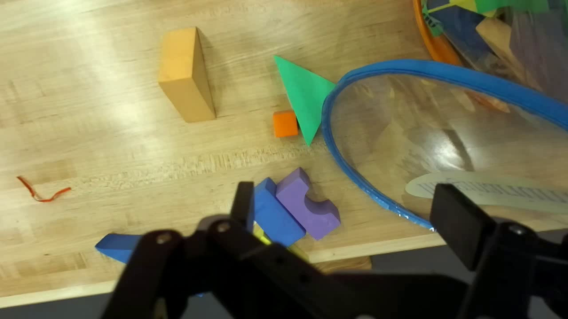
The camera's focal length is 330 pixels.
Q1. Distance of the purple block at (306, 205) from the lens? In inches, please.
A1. 14.7 inches

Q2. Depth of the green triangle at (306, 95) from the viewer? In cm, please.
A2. 33.8 centimeters

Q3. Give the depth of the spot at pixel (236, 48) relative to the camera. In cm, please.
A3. 36.5 centimeters

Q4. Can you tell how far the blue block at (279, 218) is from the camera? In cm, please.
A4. 37.5 centimeters

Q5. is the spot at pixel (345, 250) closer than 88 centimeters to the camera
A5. Yep

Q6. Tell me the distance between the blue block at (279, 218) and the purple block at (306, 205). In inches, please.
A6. 1.4 inches

